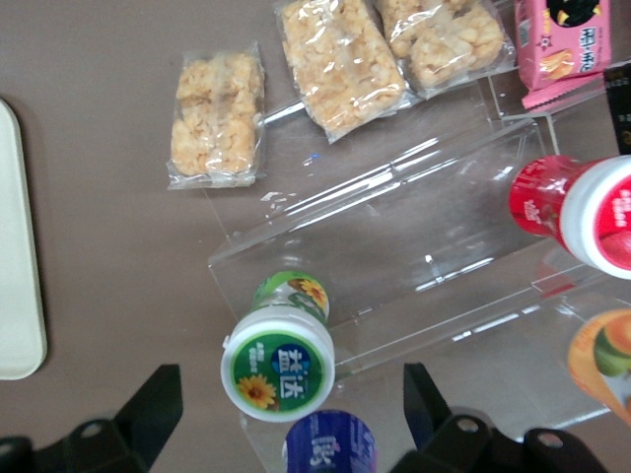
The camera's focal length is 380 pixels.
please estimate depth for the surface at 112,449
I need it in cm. 8.8 cm
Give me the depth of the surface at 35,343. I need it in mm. 363 mm
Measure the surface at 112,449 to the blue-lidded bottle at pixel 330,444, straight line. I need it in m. 0.120 m
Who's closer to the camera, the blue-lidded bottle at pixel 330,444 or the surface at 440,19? the blue-lidded bottle at pixel 330,444
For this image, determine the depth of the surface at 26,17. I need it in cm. 31.1 cm
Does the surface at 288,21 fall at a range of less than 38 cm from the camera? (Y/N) Y
